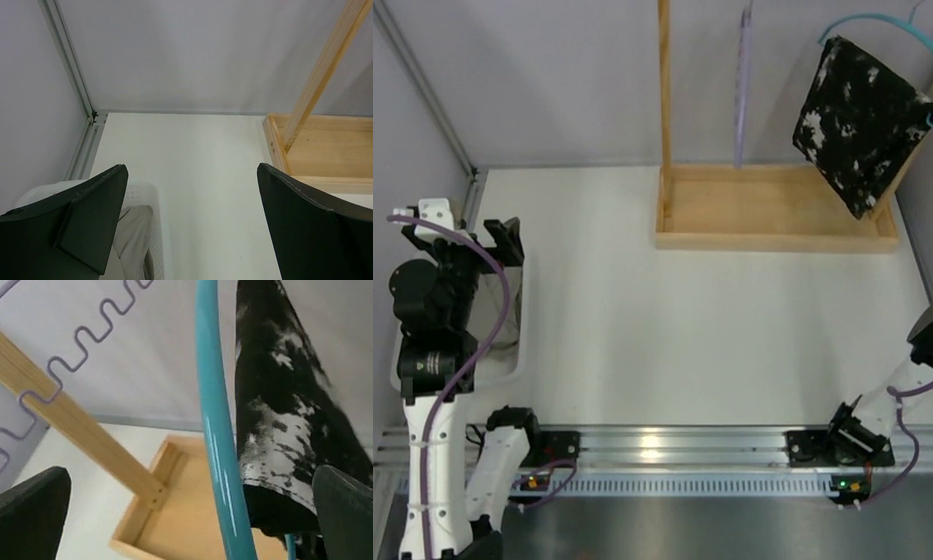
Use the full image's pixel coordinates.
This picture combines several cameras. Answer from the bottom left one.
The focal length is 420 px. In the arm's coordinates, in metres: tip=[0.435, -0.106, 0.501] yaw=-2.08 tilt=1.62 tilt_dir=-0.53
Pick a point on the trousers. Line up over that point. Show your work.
Trousers: at (287, 401)
Going straight down, the gripper lands at: (203, 486)
Offset right in the image ≈ 0.025 m
Offset up in the image ≈ 0.088 m
Image right, in the arm's axes = (cos(yaw), sin(yaw)) = (cos(-2.08), sin(-2.08)) = (-0.487, -0.873)
Image up, in the arm's axes = (-sin(yaw), cos(yaw)) = (0.873, -0.487)
Move = offset right × image right + offset up × image up = 0.025 × (-0.487, -0.873) + 0.088 × (0.873, -0.487) = (0.065, -0.065) m
Goal = tip + move = (0.435, -0.106) + (0.065, -0.065) = (0.500, -0.171) m
Length of the move = √(0.065² + (-0.065)²) = 0.092 m
Lined up before the move (within 0.02 m)? 0.092 ≥ 0.02, so no
